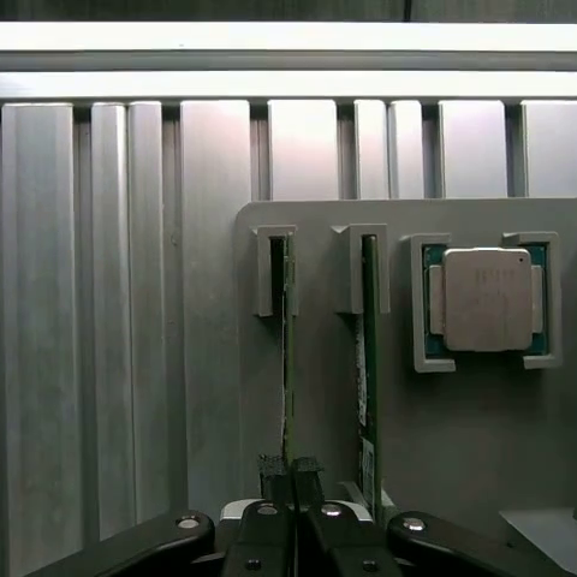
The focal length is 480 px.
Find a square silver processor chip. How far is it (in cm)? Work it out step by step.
Location: (487, 281)
Endpoints: (487, 248), (489, 351)
Apparent span = √((489 - 487)² + (351 - 248)²) = 103 px
True span ≈ 4.3 cm
Depth = focal length × true span / apparent span = 480 × 4.3 / 103 = 20.0 cm
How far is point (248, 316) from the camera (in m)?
0.21
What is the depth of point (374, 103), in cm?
21.7
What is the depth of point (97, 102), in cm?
21.2
